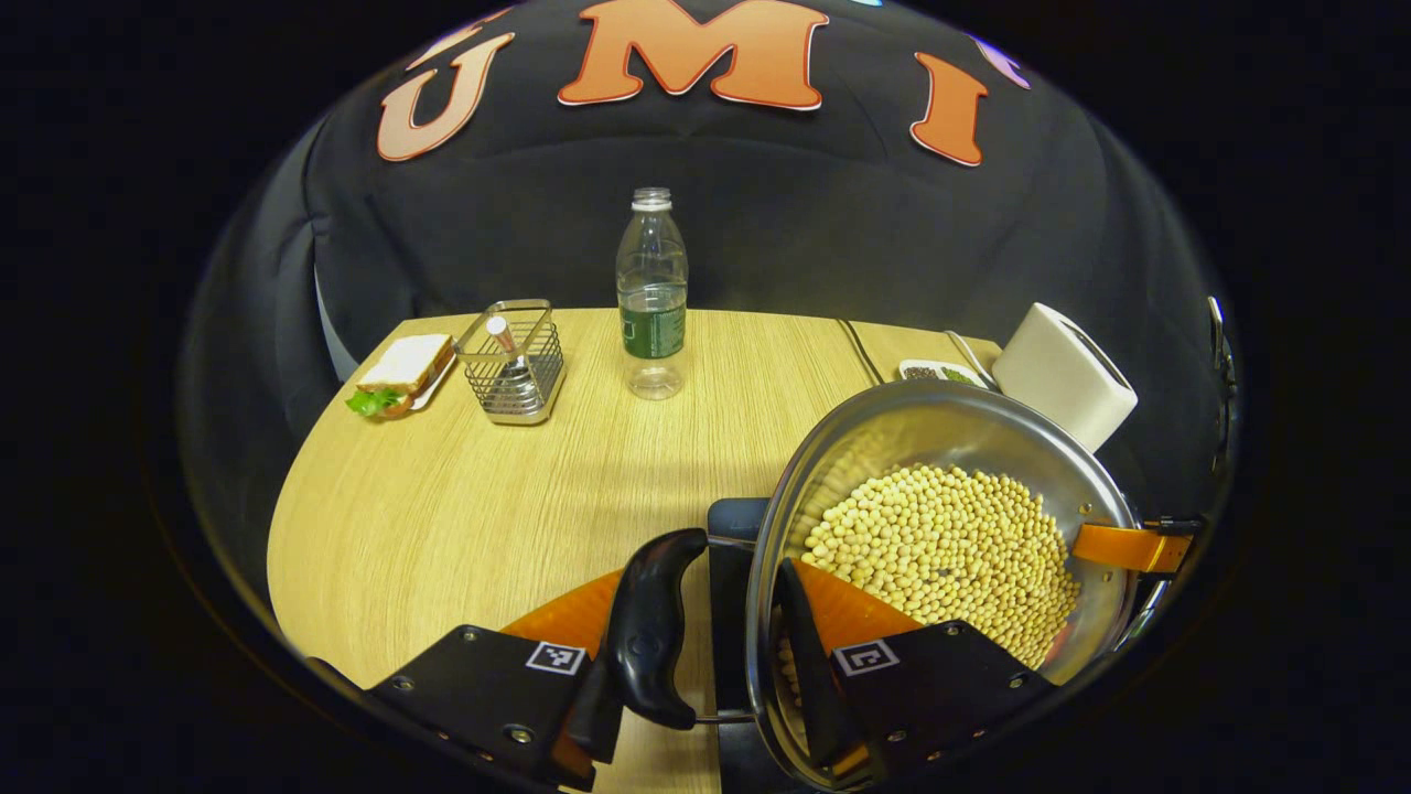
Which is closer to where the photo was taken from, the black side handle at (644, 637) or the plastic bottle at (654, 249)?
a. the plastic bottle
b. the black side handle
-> b
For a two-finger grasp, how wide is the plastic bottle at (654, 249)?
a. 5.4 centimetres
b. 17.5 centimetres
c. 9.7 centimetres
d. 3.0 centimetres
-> a
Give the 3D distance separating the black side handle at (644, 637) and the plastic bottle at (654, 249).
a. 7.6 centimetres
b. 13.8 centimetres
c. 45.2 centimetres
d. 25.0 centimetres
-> d
